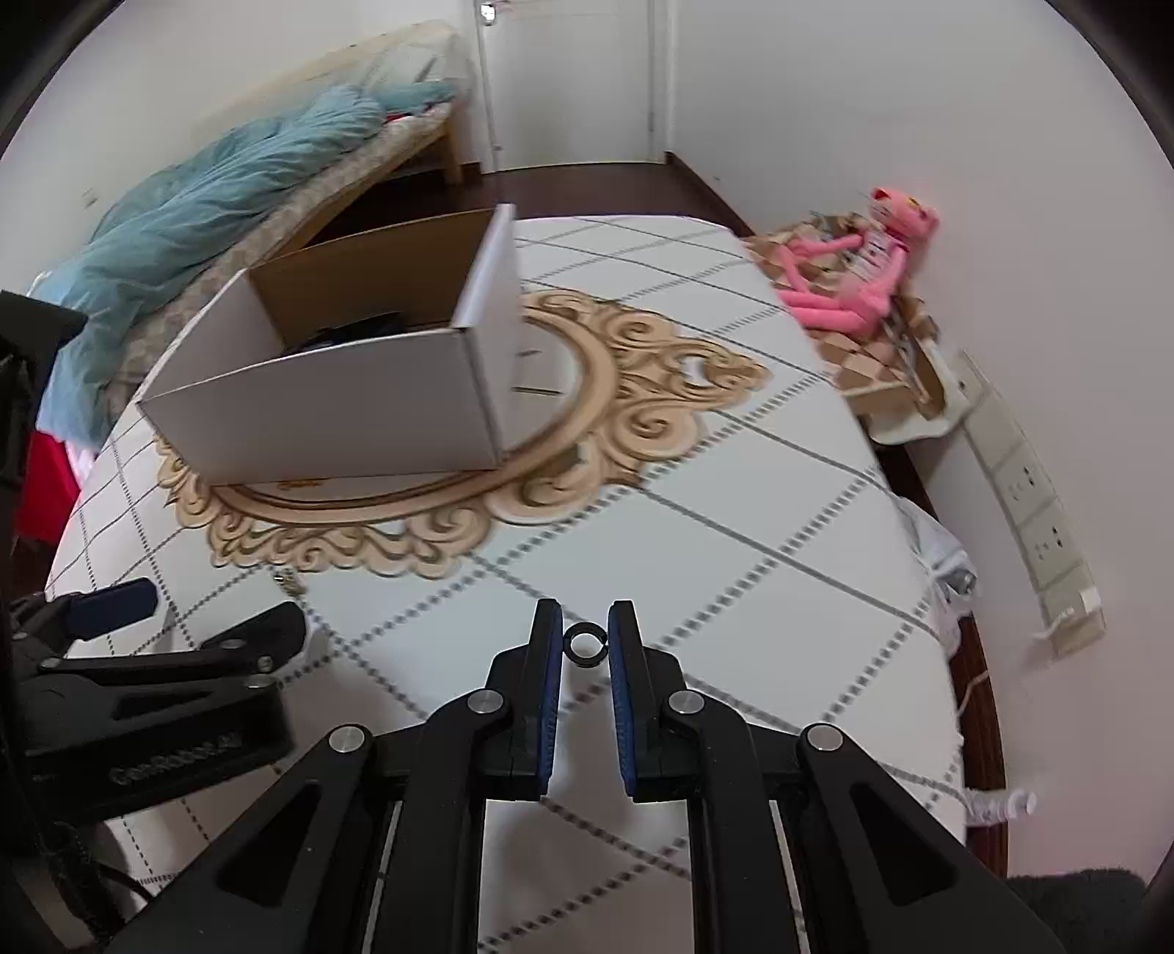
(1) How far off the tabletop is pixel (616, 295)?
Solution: It's 0.0 inches up.
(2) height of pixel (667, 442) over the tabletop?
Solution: It's 0.0 inches up.
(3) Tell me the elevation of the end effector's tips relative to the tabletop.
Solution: The tips are 0.7 inches up.
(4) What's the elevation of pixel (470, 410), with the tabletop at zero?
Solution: It's 1.4 inches up.
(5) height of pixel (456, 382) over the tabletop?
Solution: It's 2.0 inches up.
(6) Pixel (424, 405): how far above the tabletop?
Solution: It's 1.6 inches up.
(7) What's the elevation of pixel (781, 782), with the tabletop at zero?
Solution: It's 2.9 inches up.
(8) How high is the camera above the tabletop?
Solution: It's 5.7 inches up.
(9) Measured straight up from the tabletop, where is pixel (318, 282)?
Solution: Its height is 1.9 inches.
